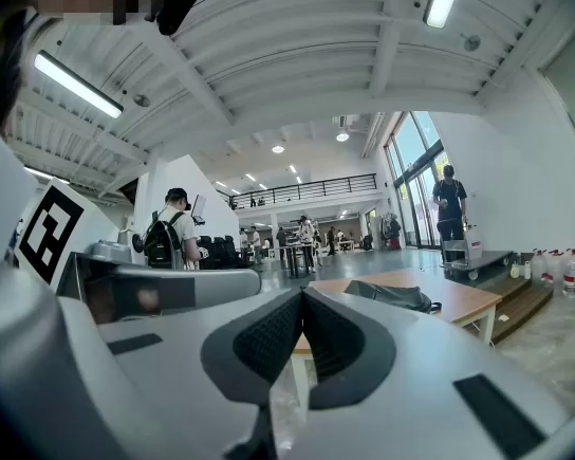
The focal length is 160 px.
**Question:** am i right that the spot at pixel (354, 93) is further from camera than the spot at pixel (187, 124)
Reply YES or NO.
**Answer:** NO.

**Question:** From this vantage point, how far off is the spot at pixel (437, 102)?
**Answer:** Approx. 1.20 m.

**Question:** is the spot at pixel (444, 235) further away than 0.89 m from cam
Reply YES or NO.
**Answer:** YES.

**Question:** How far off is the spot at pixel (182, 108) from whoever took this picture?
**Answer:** Approx. 1.59 m.

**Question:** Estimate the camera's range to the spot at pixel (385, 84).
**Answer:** Approx. 1.15 m.

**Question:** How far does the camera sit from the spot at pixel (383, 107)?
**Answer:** Approx. 1.47 m.

